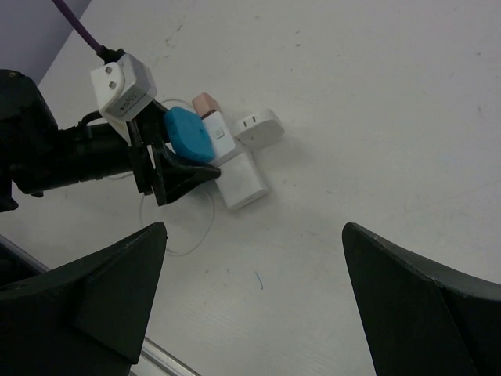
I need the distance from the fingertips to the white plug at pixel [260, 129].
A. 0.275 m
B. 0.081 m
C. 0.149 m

A. 0.275 m

